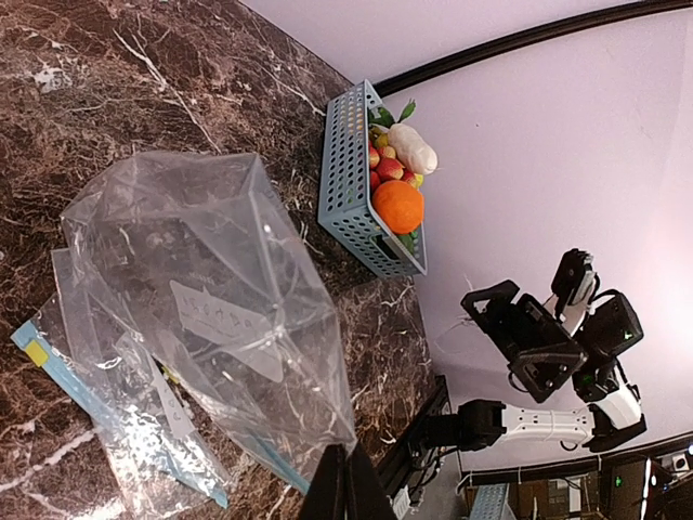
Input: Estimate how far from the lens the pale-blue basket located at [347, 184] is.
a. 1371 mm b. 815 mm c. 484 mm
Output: c. 484 mm
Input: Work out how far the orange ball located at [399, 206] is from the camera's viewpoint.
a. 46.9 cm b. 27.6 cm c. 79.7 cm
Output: a. 46.9 cm
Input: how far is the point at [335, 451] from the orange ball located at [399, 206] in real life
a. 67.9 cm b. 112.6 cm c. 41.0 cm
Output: c. 41.0 cm
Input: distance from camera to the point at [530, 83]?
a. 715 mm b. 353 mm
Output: a. 715 mm
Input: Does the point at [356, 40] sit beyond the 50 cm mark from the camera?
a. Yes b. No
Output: a. Yes
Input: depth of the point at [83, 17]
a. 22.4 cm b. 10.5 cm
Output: a. 22.4 cm
